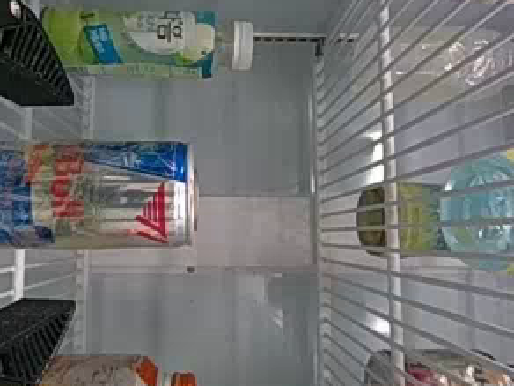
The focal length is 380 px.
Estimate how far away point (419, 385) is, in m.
0.243
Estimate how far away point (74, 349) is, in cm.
43.3
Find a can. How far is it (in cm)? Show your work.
Pixel: (46, 194)
Endpoints: (44, 143), (44, 244)
Size in pixels = 244 − 143 = 101 px
Physical size ≈ 4.7 cm
Distance from the camera = focal length × physical size ÷ size in pixels = 380 × 4.7 ÷ 101 = 17.7 cm
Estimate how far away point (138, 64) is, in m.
0.328
